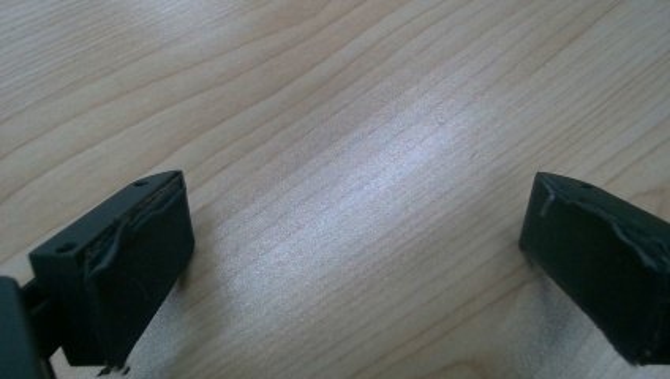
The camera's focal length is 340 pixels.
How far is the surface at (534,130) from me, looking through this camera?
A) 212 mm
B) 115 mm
B

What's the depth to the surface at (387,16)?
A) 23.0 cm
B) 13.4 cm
B

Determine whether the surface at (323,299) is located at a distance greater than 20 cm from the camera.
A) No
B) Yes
A

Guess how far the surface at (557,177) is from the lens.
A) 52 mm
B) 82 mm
B

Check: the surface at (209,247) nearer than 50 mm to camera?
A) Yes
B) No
B

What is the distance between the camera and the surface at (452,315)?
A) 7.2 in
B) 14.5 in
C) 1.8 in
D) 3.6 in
D

